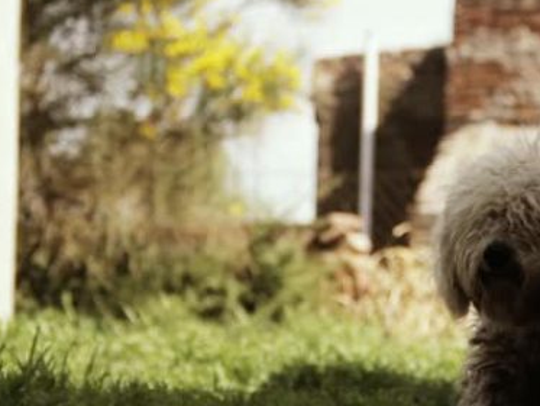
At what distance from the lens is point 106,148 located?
36.2 ft

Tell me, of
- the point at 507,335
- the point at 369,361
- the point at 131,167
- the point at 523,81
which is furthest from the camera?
the point at 523,81

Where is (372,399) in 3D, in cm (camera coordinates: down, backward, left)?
(82, -591, -43)

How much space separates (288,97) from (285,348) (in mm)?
4240

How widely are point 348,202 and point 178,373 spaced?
8210 mm

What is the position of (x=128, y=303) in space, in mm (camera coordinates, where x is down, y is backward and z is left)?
(725, -10339, 1021)

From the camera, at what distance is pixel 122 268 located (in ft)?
35.2

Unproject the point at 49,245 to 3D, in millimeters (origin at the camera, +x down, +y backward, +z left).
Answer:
(323, -10862, 1658)

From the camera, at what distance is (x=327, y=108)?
51.6 ft

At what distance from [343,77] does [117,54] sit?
196 inches

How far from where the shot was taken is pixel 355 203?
14819 mm

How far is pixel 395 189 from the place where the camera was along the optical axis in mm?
14597

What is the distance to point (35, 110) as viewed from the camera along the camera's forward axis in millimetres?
11006

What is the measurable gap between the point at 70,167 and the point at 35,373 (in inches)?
270

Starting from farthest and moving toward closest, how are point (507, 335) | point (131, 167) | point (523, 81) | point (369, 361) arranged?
point (523, 81)
point (131, 167)
point (369, 361)
point (507, 335)

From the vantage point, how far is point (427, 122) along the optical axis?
14.8 m

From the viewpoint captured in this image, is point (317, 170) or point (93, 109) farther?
point (317, 170)

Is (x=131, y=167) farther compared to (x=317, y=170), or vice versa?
(x=317, y=170)

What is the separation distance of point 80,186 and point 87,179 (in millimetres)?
80

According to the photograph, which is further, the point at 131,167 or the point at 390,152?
the point at 390,152

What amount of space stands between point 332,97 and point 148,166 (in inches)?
194

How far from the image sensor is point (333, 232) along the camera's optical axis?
11.1 m

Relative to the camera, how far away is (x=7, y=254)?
8.49 m
